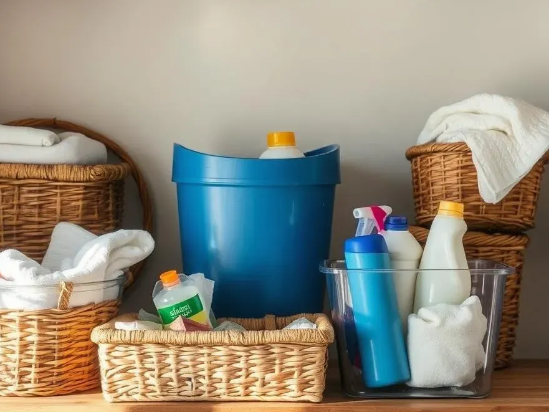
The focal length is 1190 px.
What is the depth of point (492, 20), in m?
1.996
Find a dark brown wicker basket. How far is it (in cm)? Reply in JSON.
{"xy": [35, 197], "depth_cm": 185.8}
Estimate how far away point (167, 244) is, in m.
2.044
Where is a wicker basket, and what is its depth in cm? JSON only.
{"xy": [215, 361], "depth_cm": 166.4}
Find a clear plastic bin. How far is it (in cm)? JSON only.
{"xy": [347, 336], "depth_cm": 173.4}
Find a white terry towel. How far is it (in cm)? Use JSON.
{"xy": [76, 271], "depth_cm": 170.0}
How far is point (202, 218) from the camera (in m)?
1.837
